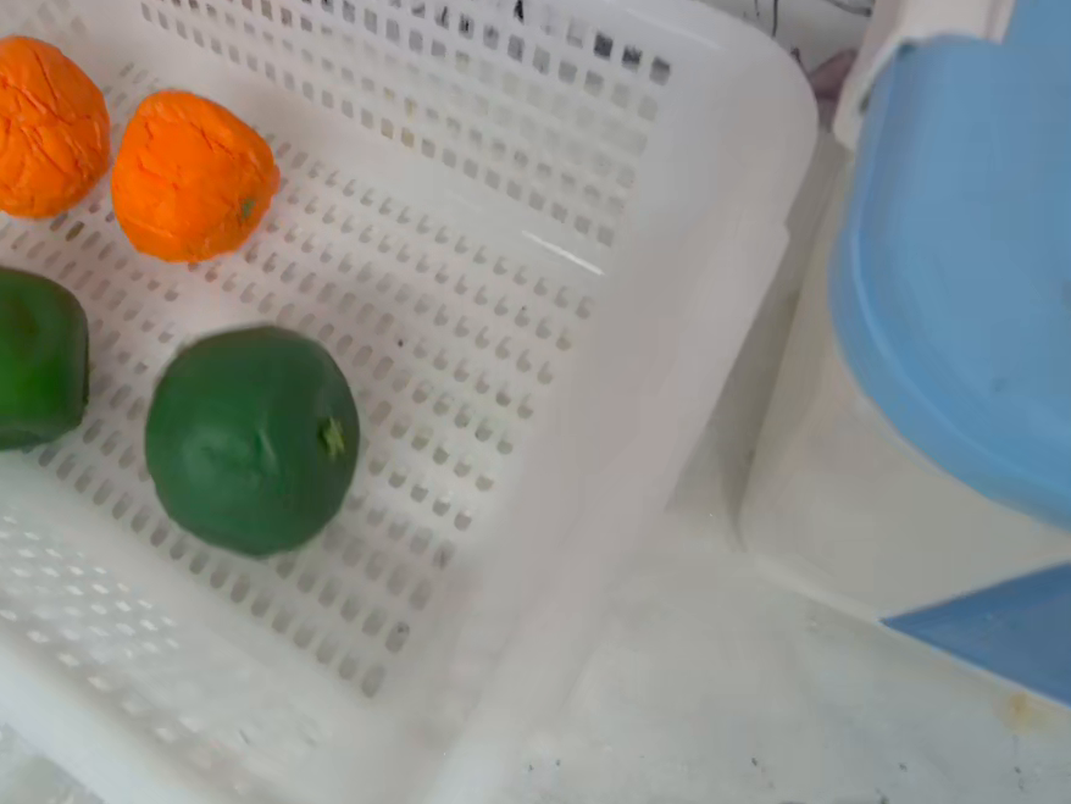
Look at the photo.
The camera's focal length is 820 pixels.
<question>The green fruit located at (253, 431): how wide (m)?</question>
<answer>About 0.067m.</answer>
<question>Not the pixel distance, the real one: how far is the green fruit located at (253, 431) from the orange fruit located at (17, 100) (m)?</question>
<answer>It's about 0.179m.</answer>
<question>Find the distance between the orange fruit located at (17, 100) and the camera. [m]</question>
<answer>The depth is 0.328m.</answer>
<question>depth check: the green fruit located at (253, 431) vs the white basket, which is farther</question>
<answer>That's the white basket.</answer>
